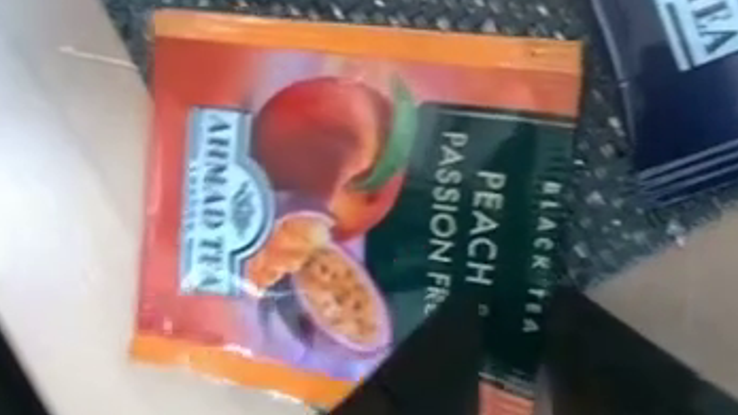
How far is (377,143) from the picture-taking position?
0.349 feet

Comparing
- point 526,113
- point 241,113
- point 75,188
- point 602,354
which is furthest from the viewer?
point 75,188

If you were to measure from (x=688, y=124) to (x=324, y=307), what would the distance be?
0.062 metres

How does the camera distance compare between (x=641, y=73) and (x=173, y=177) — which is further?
(x=173, y=177)

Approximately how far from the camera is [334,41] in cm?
10.9

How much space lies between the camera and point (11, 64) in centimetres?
14.7

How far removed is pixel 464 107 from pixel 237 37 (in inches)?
1.64

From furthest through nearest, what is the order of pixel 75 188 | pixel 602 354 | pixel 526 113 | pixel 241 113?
pixel 75 188, pixel 241 113, pixel 526 113, pixel 602 354

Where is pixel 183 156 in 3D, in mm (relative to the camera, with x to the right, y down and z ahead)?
(-31, -9, 123)

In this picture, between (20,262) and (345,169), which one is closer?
(345,169)

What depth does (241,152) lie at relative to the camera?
0.388 feet

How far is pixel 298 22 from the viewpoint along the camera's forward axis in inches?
4.42

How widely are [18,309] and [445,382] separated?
117 mm

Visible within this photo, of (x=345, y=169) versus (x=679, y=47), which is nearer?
(x=679, y=47)

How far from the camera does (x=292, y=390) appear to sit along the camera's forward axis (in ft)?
0.386

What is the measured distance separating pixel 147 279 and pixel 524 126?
2.89 inches

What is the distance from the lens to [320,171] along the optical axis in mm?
112

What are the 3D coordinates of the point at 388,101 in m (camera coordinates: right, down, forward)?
(0.003, -0.016, 0.105)

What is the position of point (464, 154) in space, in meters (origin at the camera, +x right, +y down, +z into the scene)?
(0.014, -0.008, 0.101)

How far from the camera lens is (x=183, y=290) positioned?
125mm

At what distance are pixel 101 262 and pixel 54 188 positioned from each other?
0.060ft

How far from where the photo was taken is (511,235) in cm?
9.8

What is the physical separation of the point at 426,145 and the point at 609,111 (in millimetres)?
27
